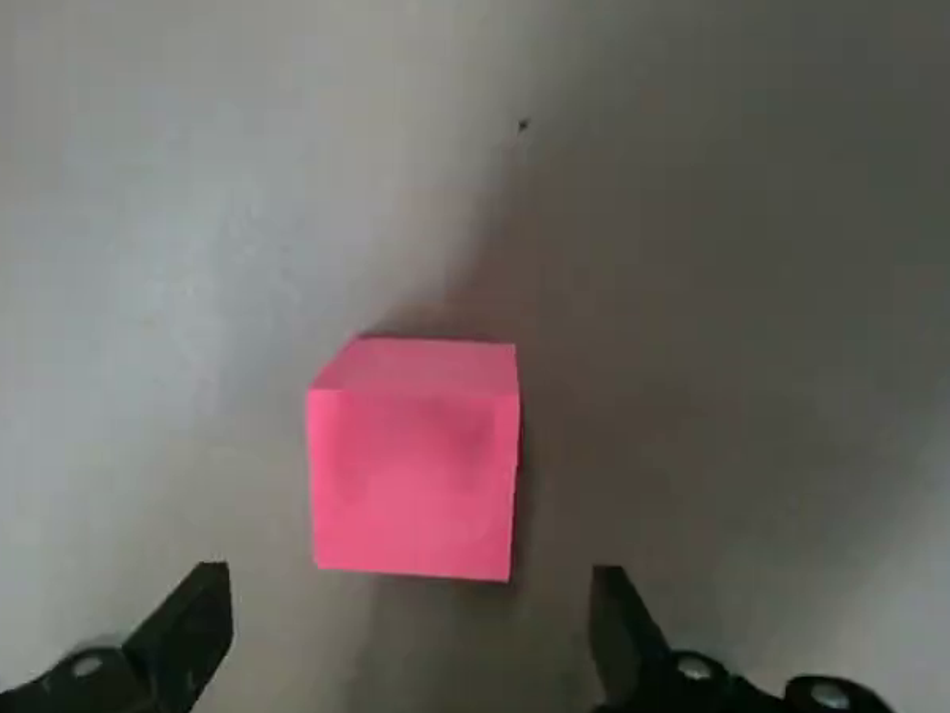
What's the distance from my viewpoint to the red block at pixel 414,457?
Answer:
17.2 centimetres
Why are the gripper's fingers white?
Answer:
They aren't white; they're black.
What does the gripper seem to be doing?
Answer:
Reaching to pick up a pink cube.
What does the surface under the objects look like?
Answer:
It is a plain, smooth greyish surface with a shadow across part of it.
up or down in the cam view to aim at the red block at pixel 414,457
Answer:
up
